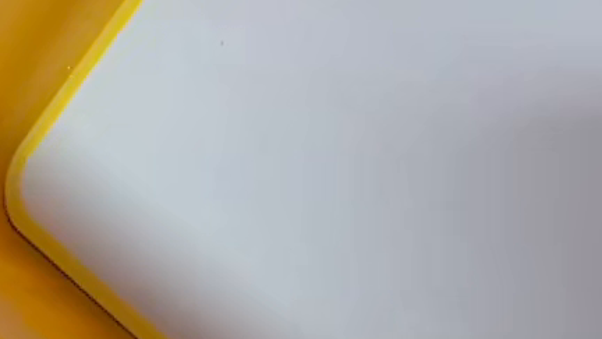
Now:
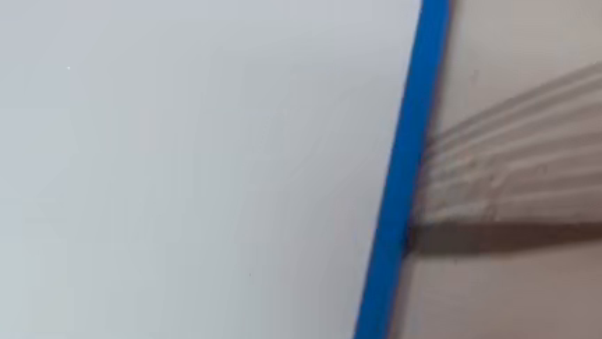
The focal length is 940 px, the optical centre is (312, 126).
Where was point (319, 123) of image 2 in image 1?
out of view
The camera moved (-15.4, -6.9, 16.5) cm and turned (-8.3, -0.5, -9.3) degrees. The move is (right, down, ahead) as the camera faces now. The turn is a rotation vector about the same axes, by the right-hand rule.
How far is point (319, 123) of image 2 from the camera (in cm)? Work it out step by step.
Same point in image 1: out of view, so can't triangulate
Depth by eye ≈ 19.7 cm
